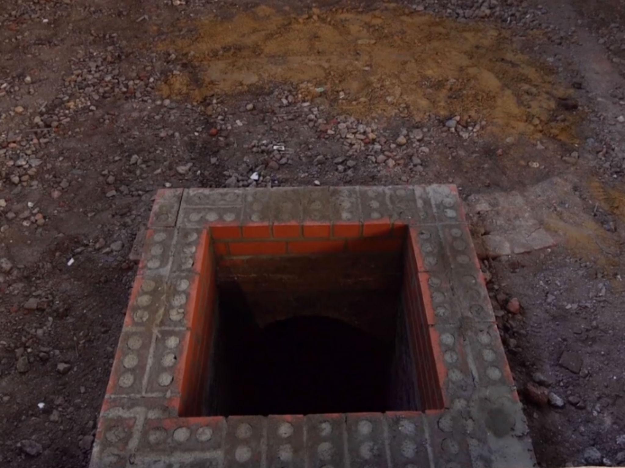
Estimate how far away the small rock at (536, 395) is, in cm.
292.6
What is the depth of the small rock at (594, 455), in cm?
273.8
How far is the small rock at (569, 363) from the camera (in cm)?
309.0
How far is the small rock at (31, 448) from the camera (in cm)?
281.1
